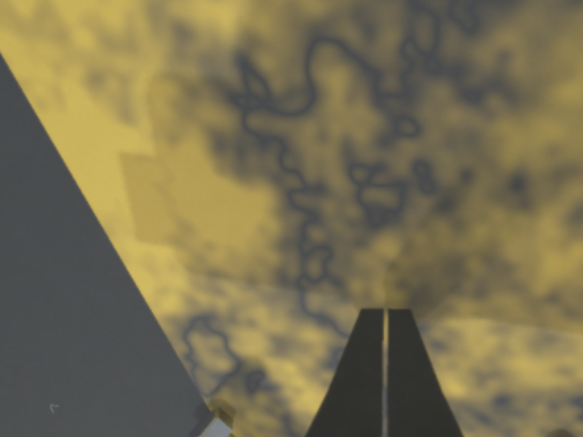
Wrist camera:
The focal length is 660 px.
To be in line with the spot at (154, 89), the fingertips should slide 5 centimetres to the left.
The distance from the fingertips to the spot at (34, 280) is 10 centimetres.
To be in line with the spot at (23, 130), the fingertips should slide 9 centimetres to the left.
